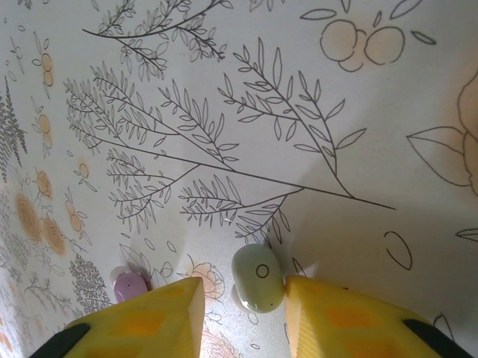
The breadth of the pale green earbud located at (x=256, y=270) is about 1.5 centimeters.
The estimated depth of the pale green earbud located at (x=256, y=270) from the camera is 9.1 centimeters.
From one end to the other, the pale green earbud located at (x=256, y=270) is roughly 2.2 centimeters.
